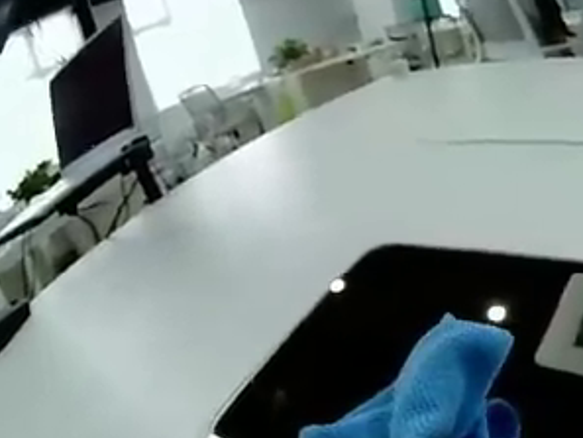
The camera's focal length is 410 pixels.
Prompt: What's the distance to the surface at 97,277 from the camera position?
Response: Approximately 46.9cm.

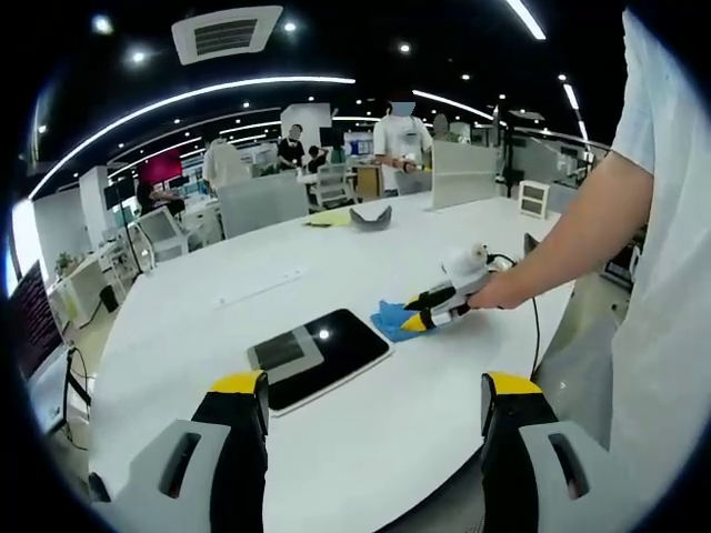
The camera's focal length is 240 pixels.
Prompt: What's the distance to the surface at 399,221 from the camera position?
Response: Approximately 104.4cm.

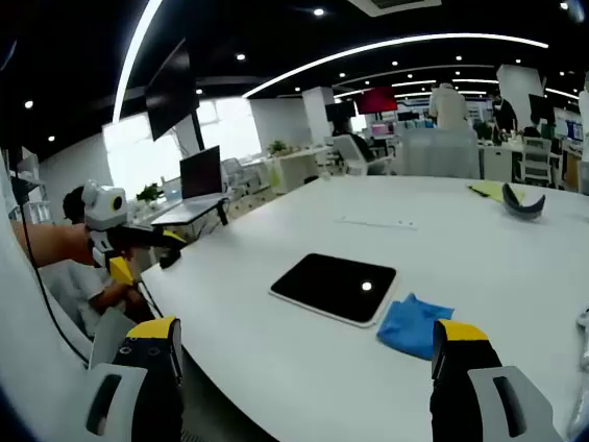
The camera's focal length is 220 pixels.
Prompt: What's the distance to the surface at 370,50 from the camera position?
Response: Approximately 353.0cm.

